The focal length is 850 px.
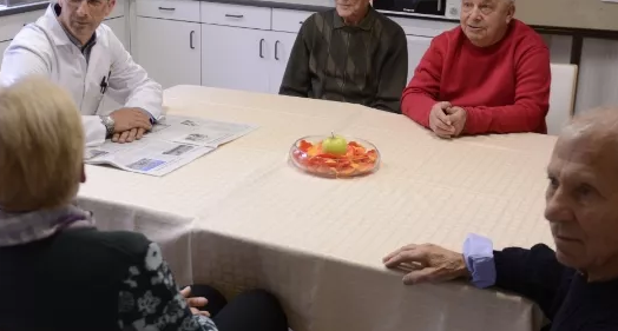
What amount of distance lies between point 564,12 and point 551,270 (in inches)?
124

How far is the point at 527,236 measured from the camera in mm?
1891

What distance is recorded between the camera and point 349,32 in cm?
340

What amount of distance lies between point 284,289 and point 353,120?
109 centimetres

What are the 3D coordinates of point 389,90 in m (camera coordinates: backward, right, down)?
(-3.42, 0.32, -0.30)

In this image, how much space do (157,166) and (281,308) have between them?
60 cm

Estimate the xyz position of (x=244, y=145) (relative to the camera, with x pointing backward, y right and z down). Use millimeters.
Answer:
(-2506, -190, -59)

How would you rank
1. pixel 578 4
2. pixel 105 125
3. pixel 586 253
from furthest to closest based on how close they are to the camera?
pixel 578 4, pixel 105 125, pixel 586 253

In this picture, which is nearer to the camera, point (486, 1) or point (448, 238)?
point (448, 238)

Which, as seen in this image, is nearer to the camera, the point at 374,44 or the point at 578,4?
the point at 374,44

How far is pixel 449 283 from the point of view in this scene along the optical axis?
1.70m

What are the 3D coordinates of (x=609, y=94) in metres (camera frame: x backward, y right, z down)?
(-4.63, 1.59, -0.37)

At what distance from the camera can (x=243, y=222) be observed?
1.94 meters

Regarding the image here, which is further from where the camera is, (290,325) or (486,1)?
(486,1)

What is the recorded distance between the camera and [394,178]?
2267mm

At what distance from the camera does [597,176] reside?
1.25 meters

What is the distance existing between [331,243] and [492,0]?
135 centimetres

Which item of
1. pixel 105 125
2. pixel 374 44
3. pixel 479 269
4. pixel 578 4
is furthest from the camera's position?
pixel 578 4

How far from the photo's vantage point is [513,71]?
9.55 feet

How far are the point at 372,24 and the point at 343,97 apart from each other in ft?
1.01

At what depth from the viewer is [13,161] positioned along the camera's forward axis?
1.34 m

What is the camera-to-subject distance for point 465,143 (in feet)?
8.63

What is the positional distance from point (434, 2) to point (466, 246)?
9.77ft
